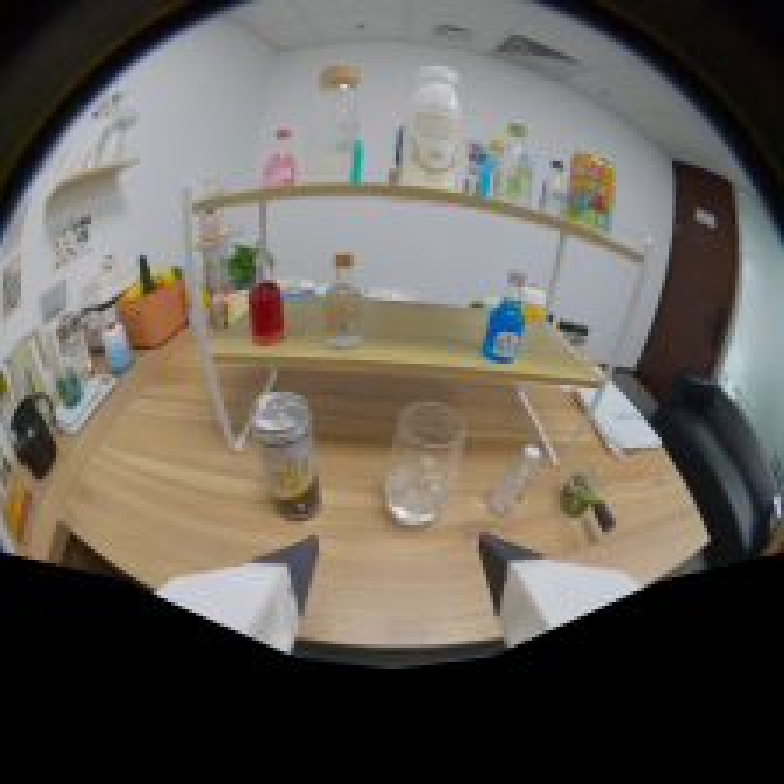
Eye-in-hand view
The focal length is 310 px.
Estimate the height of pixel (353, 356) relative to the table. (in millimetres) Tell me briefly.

It's 159 millimetres up.

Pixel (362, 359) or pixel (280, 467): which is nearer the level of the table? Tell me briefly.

It's pixel (280, 467).

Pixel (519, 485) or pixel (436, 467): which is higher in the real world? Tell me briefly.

It's pixel (436, 467).

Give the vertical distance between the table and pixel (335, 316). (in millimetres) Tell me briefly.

Its height is 197 millimetres.

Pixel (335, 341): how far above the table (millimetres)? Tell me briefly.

Its height is 170 millimetres.

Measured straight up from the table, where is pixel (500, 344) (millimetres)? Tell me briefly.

Its height is 184 millimetres.

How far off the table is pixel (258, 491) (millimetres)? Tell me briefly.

Its height is 0 millimetres.

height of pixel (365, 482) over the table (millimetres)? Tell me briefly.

Its height is 0 millimetres.

